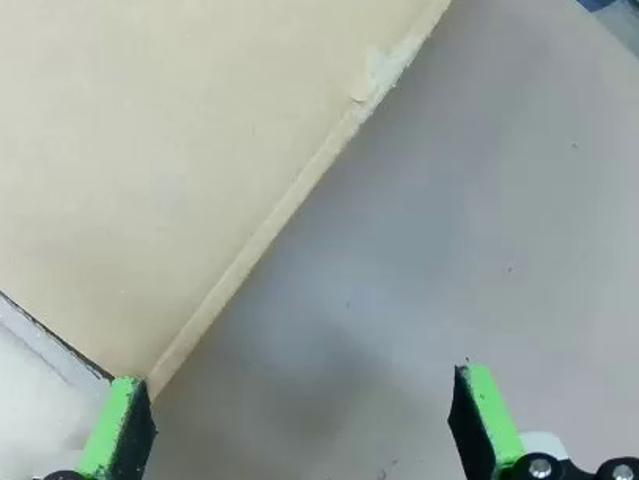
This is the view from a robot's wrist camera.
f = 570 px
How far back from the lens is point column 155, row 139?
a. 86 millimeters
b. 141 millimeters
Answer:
b. 141 millimeters
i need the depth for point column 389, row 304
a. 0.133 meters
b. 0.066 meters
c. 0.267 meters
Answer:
c. 0.267 meters
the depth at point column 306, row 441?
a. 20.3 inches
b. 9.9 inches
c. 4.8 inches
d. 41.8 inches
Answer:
b. 9.9 inches
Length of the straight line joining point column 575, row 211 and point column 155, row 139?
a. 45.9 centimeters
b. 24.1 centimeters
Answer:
b. 24.1 centimeters
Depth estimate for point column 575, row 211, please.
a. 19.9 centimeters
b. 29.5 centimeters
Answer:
b. 29.5 centimeters
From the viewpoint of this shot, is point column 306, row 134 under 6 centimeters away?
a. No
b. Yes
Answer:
a. No
